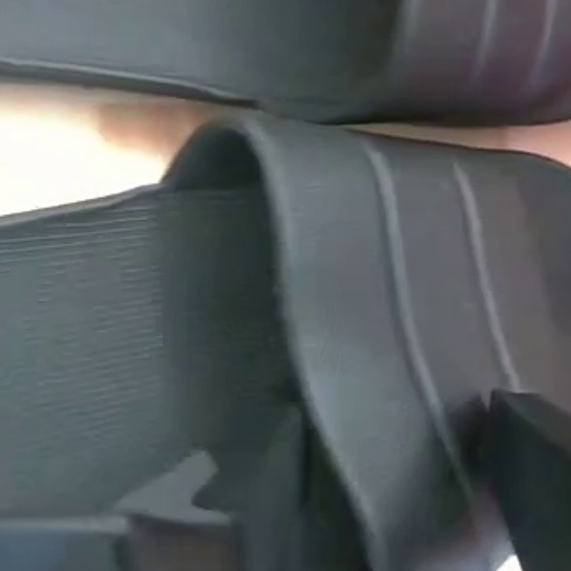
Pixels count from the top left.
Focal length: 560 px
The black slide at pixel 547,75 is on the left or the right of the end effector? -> Right
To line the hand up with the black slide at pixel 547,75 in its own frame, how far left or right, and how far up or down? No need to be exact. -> 4 centimetres right; 6 centimetres up
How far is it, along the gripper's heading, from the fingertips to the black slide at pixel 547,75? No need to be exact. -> Around 6 centimetres
